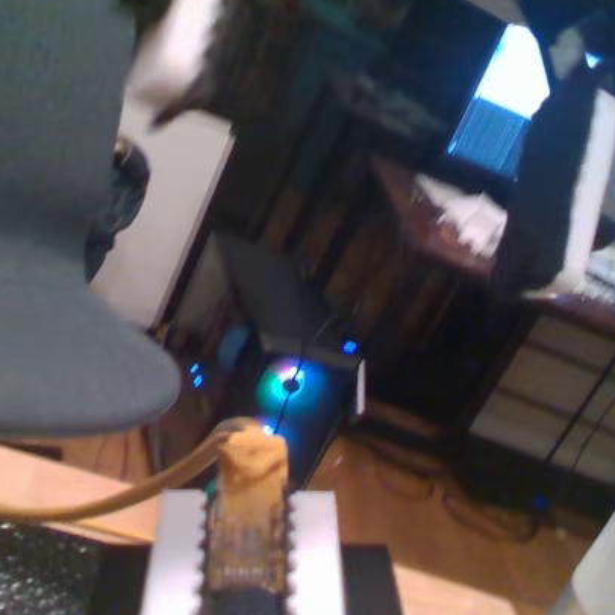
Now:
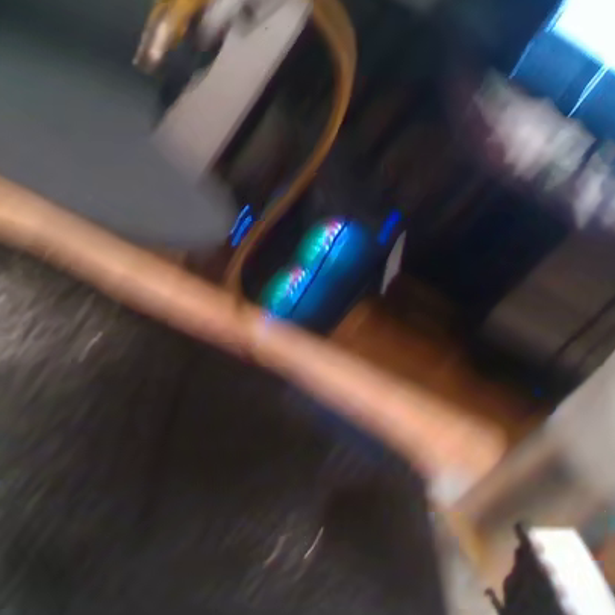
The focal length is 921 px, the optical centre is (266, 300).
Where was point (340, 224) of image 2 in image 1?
[293, 367]
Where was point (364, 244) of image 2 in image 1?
[324, 381]
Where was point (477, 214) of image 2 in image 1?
[436, 327]
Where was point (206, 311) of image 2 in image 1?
[135, 513]
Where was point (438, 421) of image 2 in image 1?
[440, 592]
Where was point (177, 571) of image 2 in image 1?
out of view
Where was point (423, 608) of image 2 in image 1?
out of view
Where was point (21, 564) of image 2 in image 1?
out of view
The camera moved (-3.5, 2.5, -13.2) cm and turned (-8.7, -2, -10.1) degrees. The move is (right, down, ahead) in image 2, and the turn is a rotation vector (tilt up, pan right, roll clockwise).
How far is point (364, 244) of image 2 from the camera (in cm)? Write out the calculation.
Same point in image 1: (324, 381)
Lens distortion: small
Corrected for the turn = (324, 381) rotated by (8.7, 2, 10.1) degrees = (353, 253)
Shift in x = 353 - 364 = -11 px
Pixels from centre = 353 - 266 = 87 px
Depth = (focal length * move right - pixels from centre * move ahead) / shift = (921 * (-3.5) - 87 * (-13.2)) / (-11) = (-3223.5 - (-1148.4)) / (-11) = -2075.1 / (-11) = 188.6 cm
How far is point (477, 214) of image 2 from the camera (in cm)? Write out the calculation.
Same point in image 1: (436, 327)
Lens distortion: small
Corrected for the turn = (436, 327) rotated by (8.7, 2, 10.1) degrees = (475, 220)
Shift in y = 220 - 214 = 6 px, too small to triangulate
Depth: about 260.2 cm
